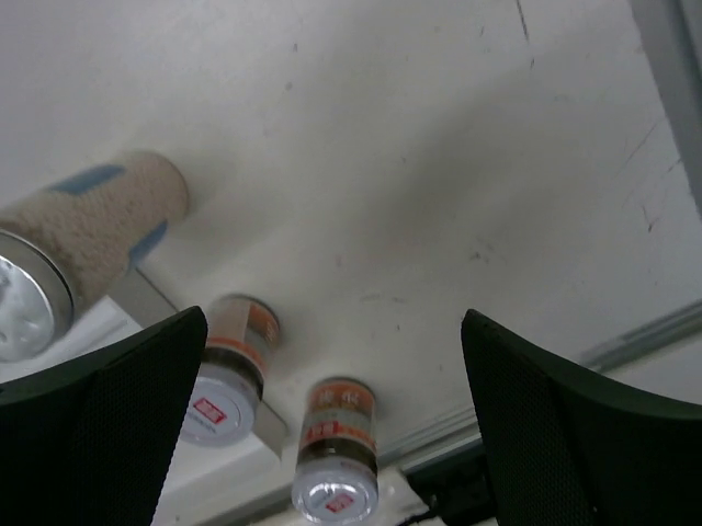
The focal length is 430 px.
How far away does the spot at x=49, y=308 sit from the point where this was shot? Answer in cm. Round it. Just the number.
17
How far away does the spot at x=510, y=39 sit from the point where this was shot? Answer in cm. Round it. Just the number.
25
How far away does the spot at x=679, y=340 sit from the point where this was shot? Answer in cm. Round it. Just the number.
35
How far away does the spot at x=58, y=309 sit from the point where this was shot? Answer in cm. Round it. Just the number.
17
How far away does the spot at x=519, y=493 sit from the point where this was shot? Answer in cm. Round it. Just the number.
10
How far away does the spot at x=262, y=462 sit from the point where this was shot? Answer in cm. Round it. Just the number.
40
